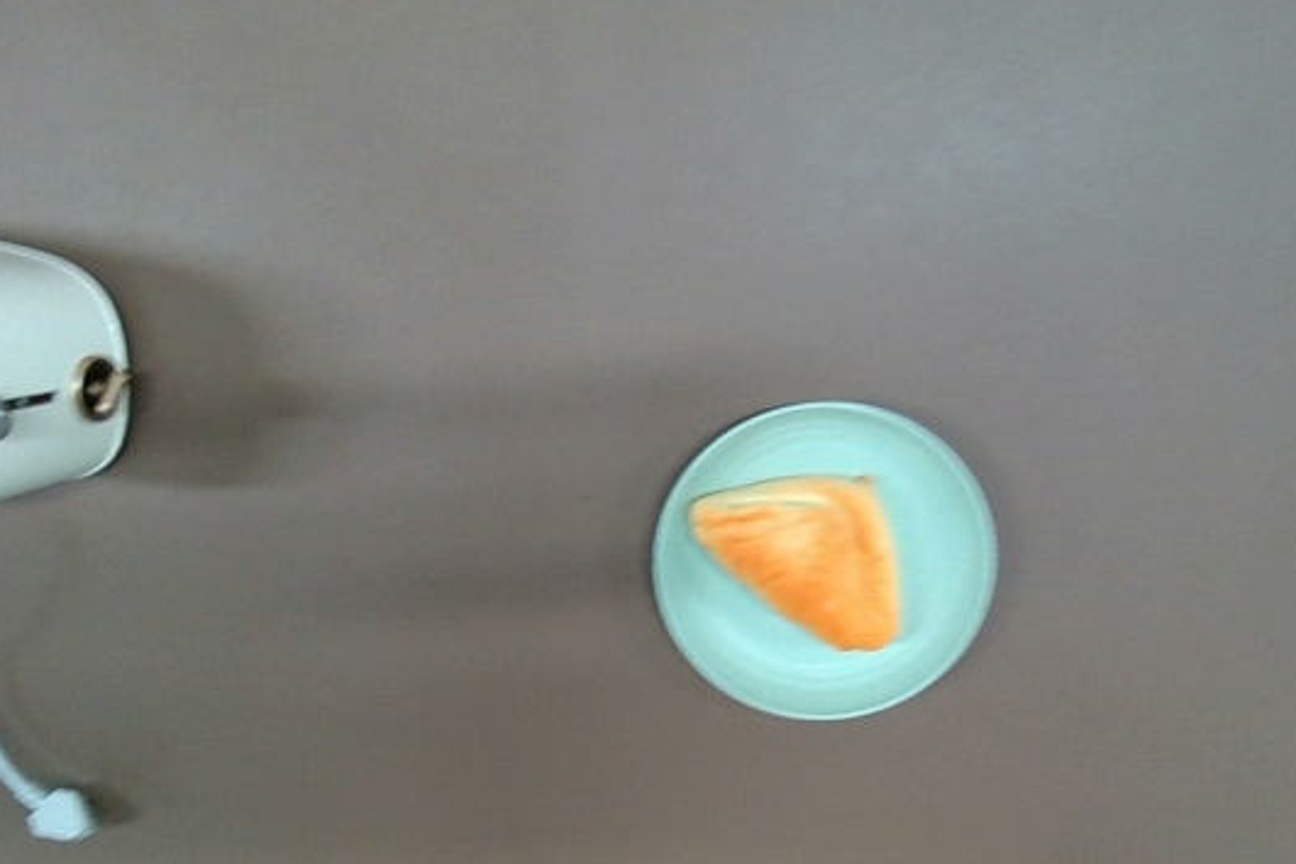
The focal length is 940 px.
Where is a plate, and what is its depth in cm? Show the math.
Position in the image: (745, 650)
Edge pixels: (652, 561), (997, 561)
Apparent size = 997 - 652 = 345 px
Physical size ≈ 20.6 cm
Distance from the camera = focal length * physical size / apparent size = 940 * 20.6 / 345 = 56.1 cm
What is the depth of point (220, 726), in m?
0.651
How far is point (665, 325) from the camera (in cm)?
54.6
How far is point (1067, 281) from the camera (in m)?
0.523
